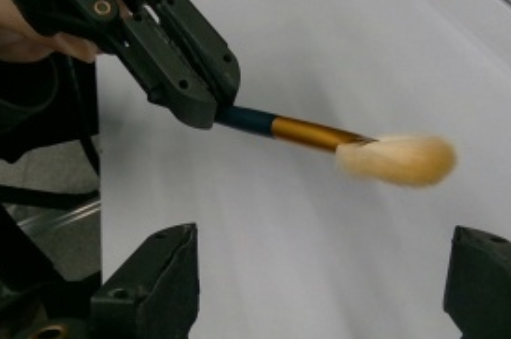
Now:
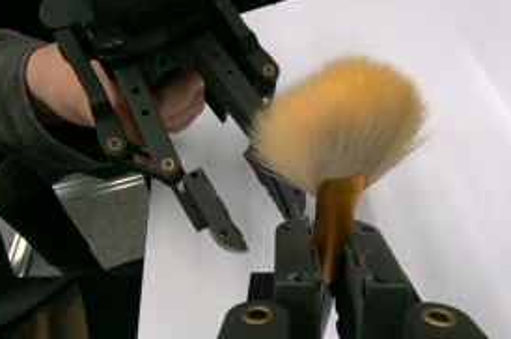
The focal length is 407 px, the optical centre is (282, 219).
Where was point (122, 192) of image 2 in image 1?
[85, 220]
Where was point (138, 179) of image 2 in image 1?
[101, 204]
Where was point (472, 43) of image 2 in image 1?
out of view
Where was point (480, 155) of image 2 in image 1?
[430, 71]
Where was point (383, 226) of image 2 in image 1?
hidden
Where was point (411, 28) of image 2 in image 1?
out of view
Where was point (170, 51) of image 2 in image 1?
out of view
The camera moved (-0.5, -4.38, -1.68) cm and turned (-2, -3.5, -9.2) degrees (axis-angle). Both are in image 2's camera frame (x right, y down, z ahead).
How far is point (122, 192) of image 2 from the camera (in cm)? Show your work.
Match in image 1: (85, 220)
Lens distortion: small
Corrected for the turn = (85, 220) rotated by (2, 3.5, 9.2) degrees = (118, 177)
Disparity in y = 177 − 192 = -15 px
Pixels from centre = 177 − 219 = -42 px
Depth = (focal length × move down − pixels from centre × move ahead) / disparity = (407 × (-4.38) − (-42) × (-1.68)) / (-15) = (-1782.66 − 70.56) / (-15) = -1853.22 / (-15) = 123.5 cm
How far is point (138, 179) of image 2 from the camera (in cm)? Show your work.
Match in image 1: (101, 204)
Lens distortion: small
Corrected for the turn = (101, 204) rotated by (2, 3.5, 9.2) degrees = (135, 164)
Disparity in y = 164 − 179 = -15 px
Pixels from centre = 164 − 219 = -55 px
Depth = (focal length × move down − pixels from centre × move ahead) / disparity = (407 × (-4.38) − (-55) × (-1.68)) / (-15) = (-1782.66 − 92.4) / (-15) = -1875.06 / (-15) = 125.0 cm
